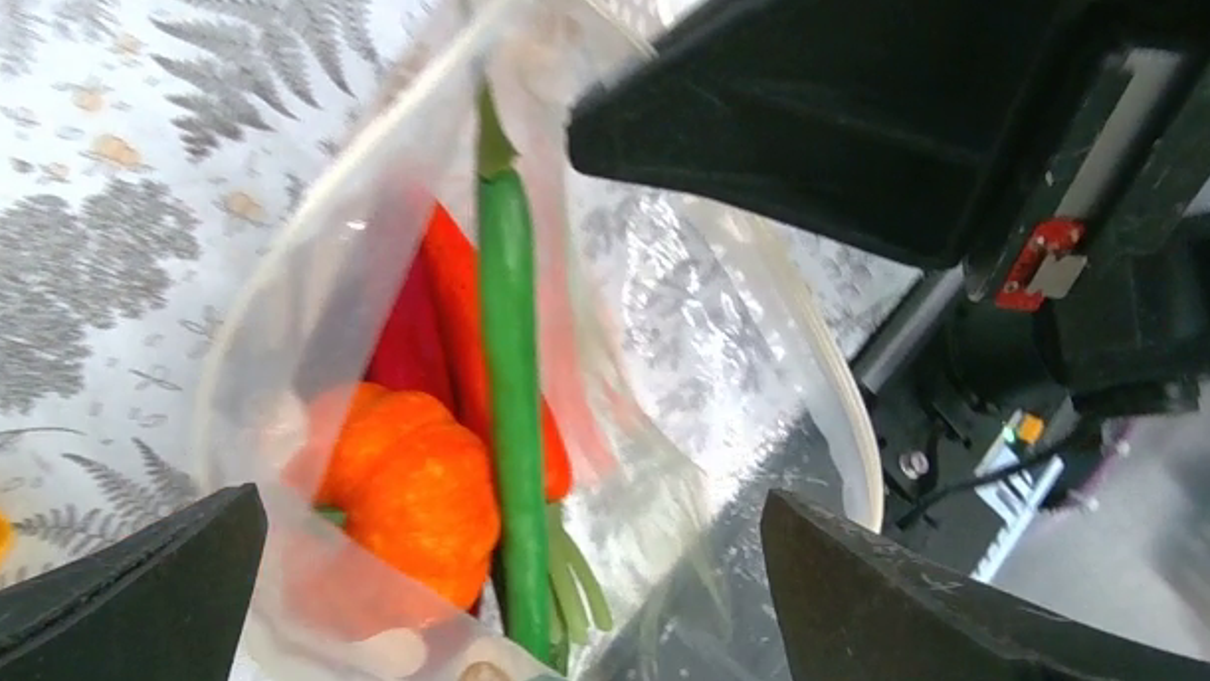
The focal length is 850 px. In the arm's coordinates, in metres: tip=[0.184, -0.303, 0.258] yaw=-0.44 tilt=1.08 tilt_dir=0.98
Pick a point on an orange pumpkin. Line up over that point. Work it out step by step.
Orange pumpkin: at (414, 491)
Where the gripper would land: (415, 528)
Gap right in the image ≈ -0.001 m
Gap up in the image ≈ 0.011 m
Image right, in the arm's axes = (cos(yaw), sin(yaw)) = (cos(-0.44), sin(-0.44)) = (0.905, -0.426)
Image up, in the arm's axes = (-sin(yaw), cos(yaw)) = (0.426, 0.905)
Move = gap right × image right + gap up × image up = -0.001 × (0.905, -0.426) + 0.011 × (0.426, 0.905) = (0.004, 0.010) m
New position = tip + move = (0.184, -0.303) + (0.004, 0.010) = (0.188, -0.293) m
Distance to move = √(0.004² + 0.010²) = 0.011 m
Lined up before the move (within 0.02 m)? 0.011 < 0.02, so yes
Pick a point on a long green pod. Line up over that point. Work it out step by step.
Long green pod: at (509, 313)
Where the gripper would land: (415, 528)
Gap right in the image ≈ 0.020 m
Gap up in the image ≈ 0.057 m
Image right, in the arm's axes = (cos(yaw), sin(yaw)) = (cos(-0.44), sin(-0.44)) = (0.905, -0.426)
Image up, in the arm's axes = (-sin(yaw), cos(yaw)) = (0.426, 0.905)
Move = gap right × image right + gap up × image up = 0.020 × (0.905, -0.426) + 0.057 × (0.426, 0.905) = (0.042, 0.043) m
New position = tip + move = (0.184, -0.303) + (0.042, 0.043) = (0.226, -0.260) m
Distance to move = √(0.042² + 0.043²) = 0.060 m
Lined up before the move (within 0.02 m)? 0.060 ≥ 0.02, so no
